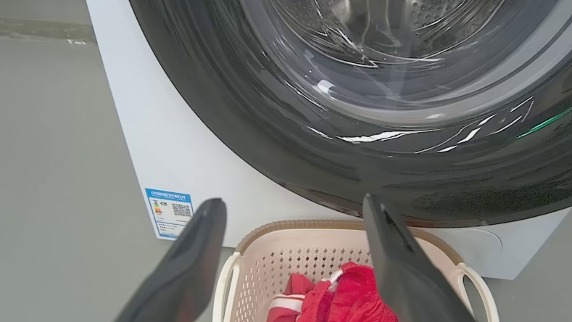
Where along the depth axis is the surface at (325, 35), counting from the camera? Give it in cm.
35.4
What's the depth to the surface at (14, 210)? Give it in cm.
63.8
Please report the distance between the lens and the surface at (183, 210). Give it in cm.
53.1
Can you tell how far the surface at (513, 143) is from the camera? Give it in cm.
33.4
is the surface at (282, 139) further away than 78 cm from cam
No
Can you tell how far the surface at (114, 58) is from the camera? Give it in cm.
38.2
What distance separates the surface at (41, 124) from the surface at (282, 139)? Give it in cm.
68.5
